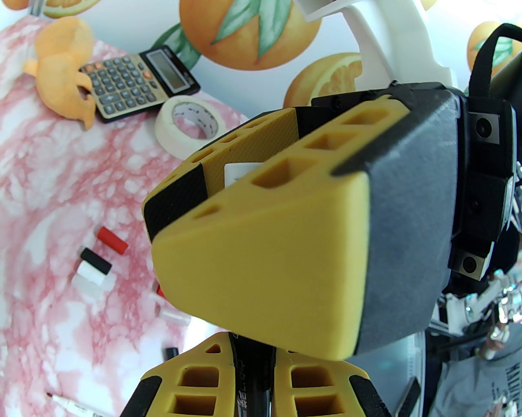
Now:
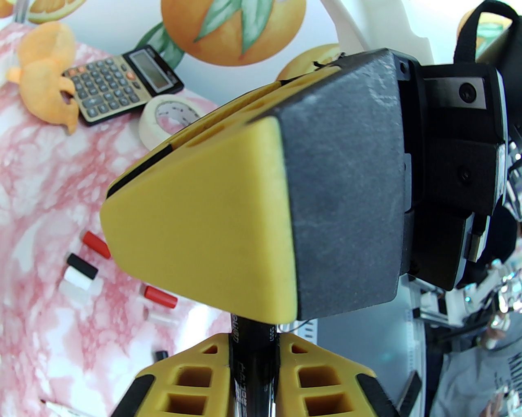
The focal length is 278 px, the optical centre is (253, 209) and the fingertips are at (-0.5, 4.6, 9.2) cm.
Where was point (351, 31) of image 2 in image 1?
[375, 53]
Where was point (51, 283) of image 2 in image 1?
[64, 276]
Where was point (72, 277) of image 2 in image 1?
[86, 272]
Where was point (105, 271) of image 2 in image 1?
[118, 266]
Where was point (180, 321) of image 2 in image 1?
[190, 319]
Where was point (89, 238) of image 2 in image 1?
[104, 234]
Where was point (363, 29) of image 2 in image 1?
[387, 54]
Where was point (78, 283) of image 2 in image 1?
[91, 278]
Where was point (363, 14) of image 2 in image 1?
[388, 38]
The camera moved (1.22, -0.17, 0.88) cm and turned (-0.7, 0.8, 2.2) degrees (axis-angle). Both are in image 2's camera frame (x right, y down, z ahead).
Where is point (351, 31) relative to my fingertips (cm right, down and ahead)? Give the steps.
Match in image 1: (375, 53)
Lens distortion: too large to triangulate
Depth by eye ≈ 8.2 cm
Right of the camera ≈ 3.7 cm
Down from the camera ≈ -6.7 cm
From the fingertips = (right, down, depth) - fingertips = (3.7, -6.7, 8.2) - (-0.5, 4.6, 9.2) = (4.2, -11.3, -1.0) cm
Between the fingers? no
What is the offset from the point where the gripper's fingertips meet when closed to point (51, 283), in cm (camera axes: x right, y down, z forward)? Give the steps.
Match in image 1: (64, 276)
Lens distortion: too large to triangulate
Depth by eye ≈ 22.5 cm
Right of the camera ≈ -21.8 cm
Down from the camera ≈ 8.0 cm
From the fingertips = (right, down, depth) - fingertips = (-21.8, 8.0, 22.5) - (-0.5, 4.6, 9.2) = (-21.3, 3.4, 13.3) cm
Between the fingers? no
